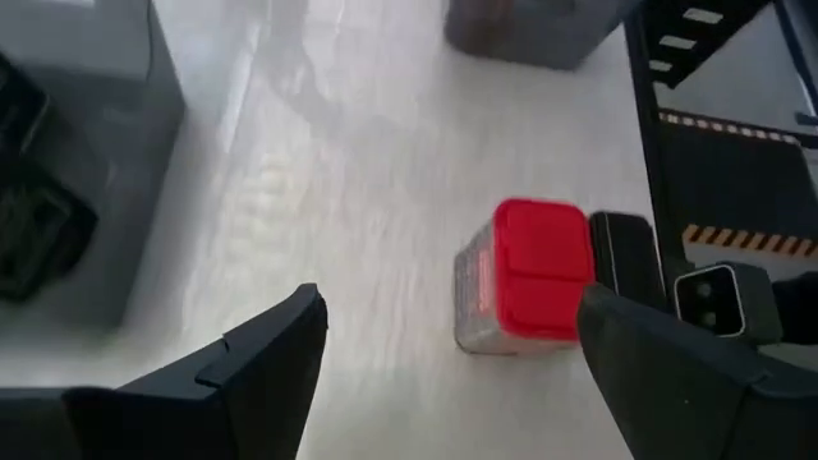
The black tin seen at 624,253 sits 12.5cm from the gripper's fingertips.
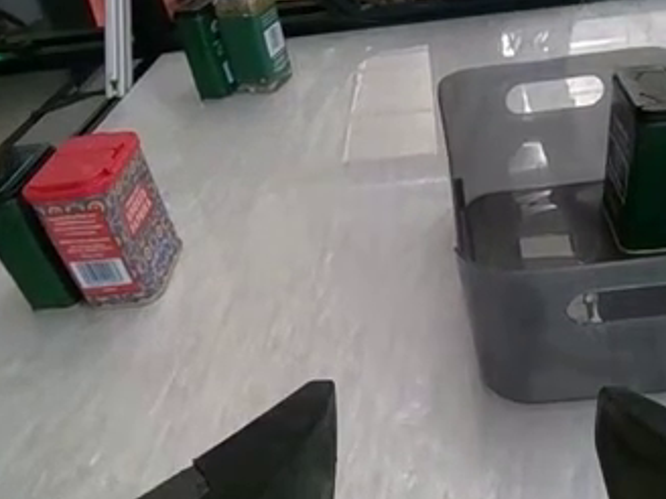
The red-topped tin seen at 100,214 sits 29.9cm from the gripper's fingertips.
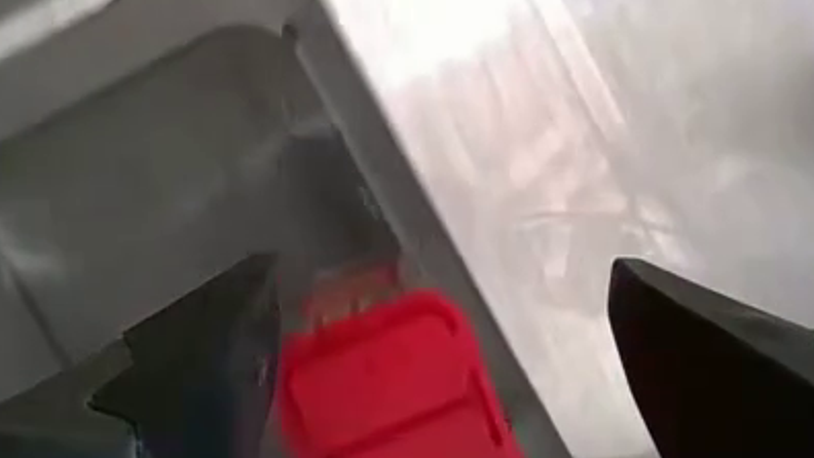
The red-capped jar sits 5.7cm from the gripper's fingertips.
